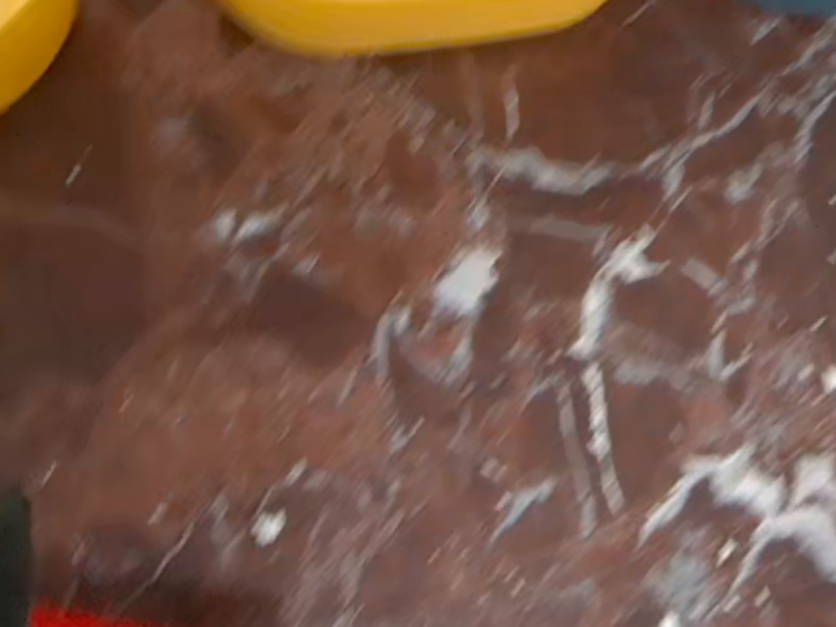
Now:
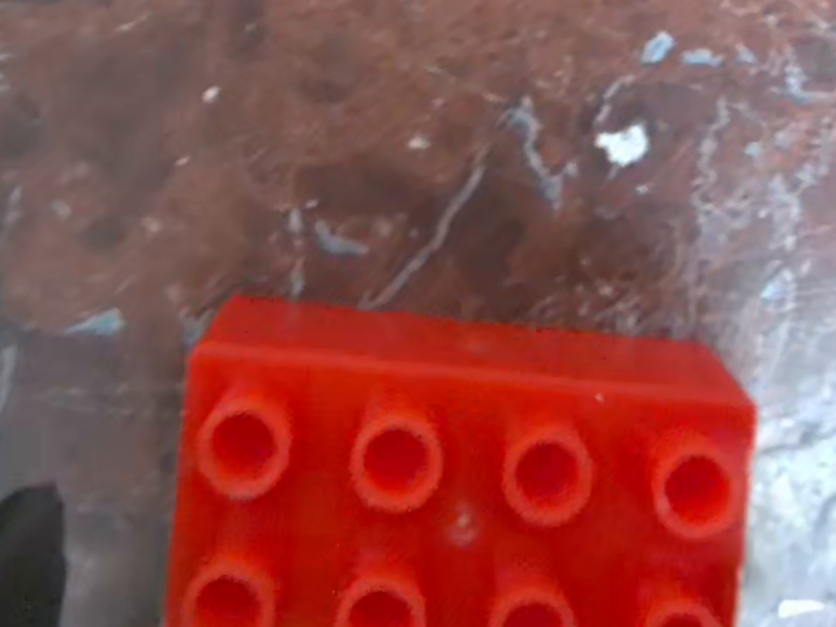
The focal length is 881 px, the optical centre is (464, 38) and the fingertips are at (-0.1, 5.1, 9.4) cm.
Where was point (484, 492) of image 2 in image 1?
out of view
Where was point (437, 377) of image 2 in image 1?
out of view
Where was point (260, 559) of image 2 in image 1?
out of view
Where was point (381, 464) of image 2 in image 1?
out of view
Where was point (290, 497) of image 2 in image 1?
out of view
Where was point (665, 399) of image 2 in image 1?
out of view
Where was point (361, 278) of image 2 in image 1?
[108, 595]
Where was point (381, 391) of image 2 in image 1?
out of view
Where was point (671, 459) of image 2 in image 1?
out of view
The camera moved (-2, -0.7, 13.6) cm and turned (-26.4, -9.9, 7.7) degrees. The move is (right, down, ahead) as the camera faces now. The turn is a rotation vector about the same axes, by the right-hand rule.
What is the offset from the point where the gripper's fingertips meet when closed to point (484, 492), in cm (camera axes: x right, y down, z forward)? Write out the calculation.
Same point in image 1: out of view, so can't triangulate
Estimated depth ≈ 9.7 cm
Right of the camera ≈ 0.2 cm
Down from the camera ≈ 4.7 cm
Offset = (right, down, depth) − fingertips = (0.2, 4.7, 9.7) − (-0.1, 5.1, 9.4) = (0.3, -0.4, 0.3) cm
Between the fingers? yes
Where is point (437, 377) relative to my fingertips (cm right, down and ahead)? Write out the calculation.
Same point in image 1: out of view, so can't triangulate
Estimated depth ≈ 9.8 cm
Right of the camera ≈ -0.3 cm
Down from the camera ≈ 3.5 cm
Offset = (right, down, depth) − fingertips = (-0.3, 3.5, 9.8) − (-0.1, 5.1, 9.4) = (-0.2, -1.6, 0.4) cm
Between the fingers? maybe
